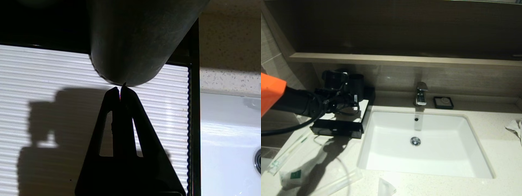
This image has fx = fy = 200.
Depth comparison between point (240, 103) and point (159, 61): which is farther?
point (240, 103)

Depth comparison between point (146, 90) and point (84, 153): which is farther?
point (146, 90)

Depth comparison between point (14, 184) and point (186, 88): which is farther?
point (186, 88)

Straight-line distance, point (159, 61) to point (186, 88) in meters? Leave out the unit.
0.052

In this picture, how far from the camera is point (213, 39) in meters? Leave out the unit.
0.286

